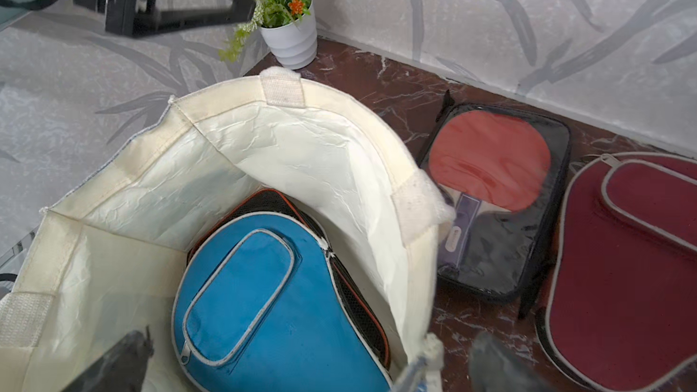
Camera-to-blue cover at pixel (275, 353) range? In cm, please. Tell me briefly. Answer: Looks like 33.0 cm.
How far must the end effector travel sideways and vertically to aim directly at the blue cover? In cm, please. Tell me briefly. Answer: Move 3.1 cm to the left and 22.3 cm down.
